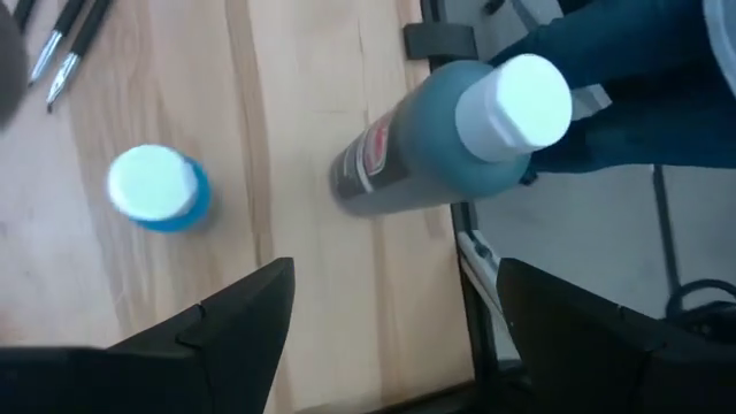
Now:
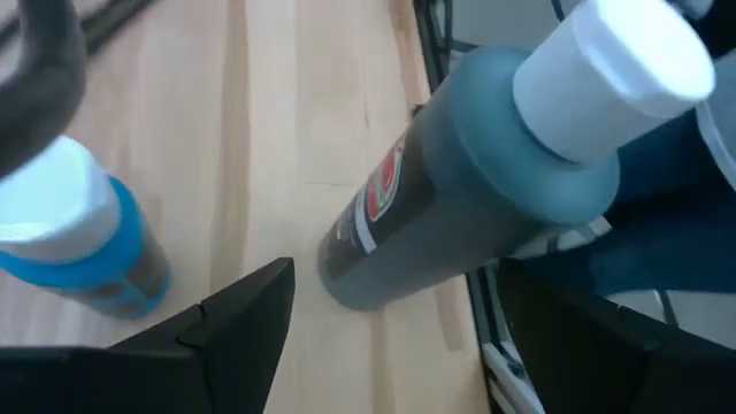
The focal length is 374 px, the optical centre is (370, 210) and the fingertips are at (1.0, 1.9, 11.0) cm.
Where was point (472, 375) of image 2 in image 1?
[448, 257]
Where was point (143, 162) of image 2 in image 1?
[177, 111]
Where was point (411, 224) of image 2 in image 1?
[395, 184]
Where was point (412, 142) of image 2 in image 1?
[393, 131]
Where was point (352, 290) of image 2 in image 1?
[358, 208]
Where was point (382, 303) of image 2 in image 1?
[381, 215]
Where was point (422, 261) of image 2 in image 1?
[406, 203]
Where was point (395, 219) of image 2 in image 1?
[384, 179]
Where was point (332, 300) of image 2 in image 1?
[342, 213]
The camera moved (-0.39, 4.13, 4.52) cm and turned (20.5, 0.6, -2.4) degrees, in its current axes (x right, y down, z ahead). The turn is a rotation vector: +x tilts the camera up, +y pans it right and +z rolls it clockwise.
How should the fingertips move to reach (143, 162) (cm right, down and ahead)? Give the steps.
Same point in image 1: (177, 111)
Lens distortion: small
Corrected for the turn = (177, 111) rotated by (-20.5, -0.6, 2.4) degrees = (180, 239)
Disparity in y = 239 - 162 = 77 px
Pixels from centre = 239 - 210 = 29 px
Depth = (focal length × move down - pixels from centre × move ahead) / disparity = (374 × 4.13 - 29 × 4.52) / 77 = (1544.62 - 131.08) / 77 = 1413.54 / 77 = 18.4 cm
Right of the camera = (x - centre x) × depth / focal length = (143 - 370) × 18.4 / 374 = -11.2 cm
Down from the camera = (y - centre y) × depth / focal length = (162 - 210) × 18.4 / 374 = -2.4 cm
Offset = (right, down, depth) - fingertips = (-11.2, -2.4, 18.4) - (1.0, 1.9, 11.0) = (-12.2, -4.3, 7.4) cm
Between the fingers? no
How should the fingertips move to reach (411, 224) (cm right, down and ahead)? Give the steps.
Same point in image 1: (395, 184)
Lens distortion: small
Corrected for the turn = (395, 184) rotated by (-20.5, -0.6, 2.4) degrees = (390, 322)
Disparity in y = 322 - 224 = 98 px
Pixels from centre = 322 - 210 = 112 px
Depth = (focal length × move down - pixels from centre × move ahead) / disparity = (374 × 4.13 - 112 × 4.52) / 98 = (1544.62 - 506.24) / 98 = 1038.38 / 98 = 10.6 cm
Right of the camera = (x - centre x) × depth / focal length = (411 - 370) × 10.6 / 374 = 1.2 cm
Down from the camera = (y - centre y) × depth / focal length = (224 - 210) × 10.6 / 374 = 0.4 cm
Offset = (right, down, depth) - fingertips = (1.2, 0.4, 10.6) - (1.0, 1.9, 11.0) = (0.2, -1.5, -0.4) cm
Between the fingers? maybe
